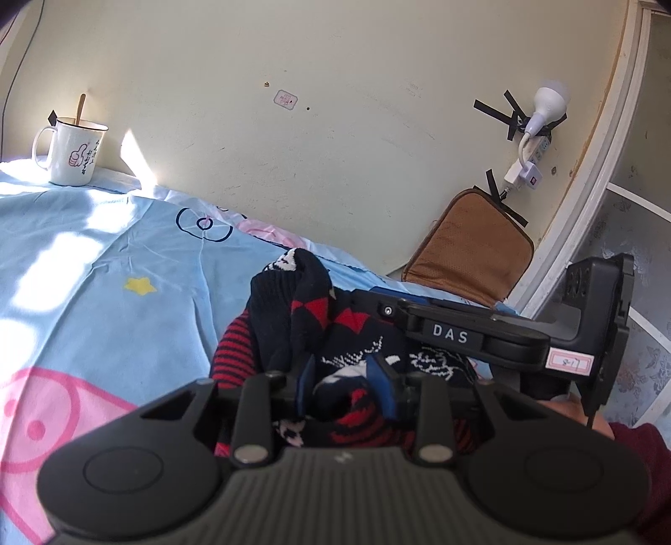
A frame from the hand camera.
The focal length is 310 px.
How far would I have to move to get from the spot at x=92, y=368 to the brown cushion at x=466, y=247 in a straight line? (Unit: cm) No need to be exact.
66
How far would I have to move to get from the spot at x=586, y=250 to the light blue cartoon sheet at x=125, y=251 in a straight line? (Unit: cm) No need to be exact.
96
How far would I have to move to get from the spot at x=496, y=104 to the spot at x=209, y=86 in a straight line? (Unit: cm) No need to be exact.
53
